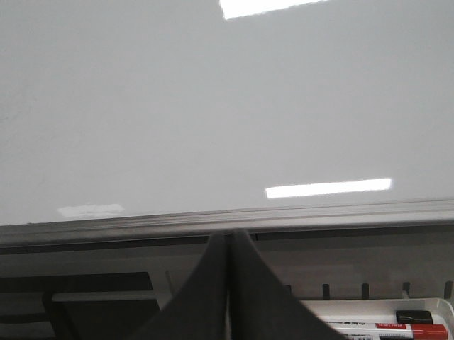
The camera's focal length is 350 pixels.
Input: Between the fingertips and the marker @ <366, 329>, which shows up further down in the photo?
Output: The marker @ <366, 329>.
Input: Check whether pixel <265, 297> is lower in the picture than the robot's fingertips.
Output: Yes.
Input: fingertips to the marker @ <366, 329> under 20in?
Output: Yes.
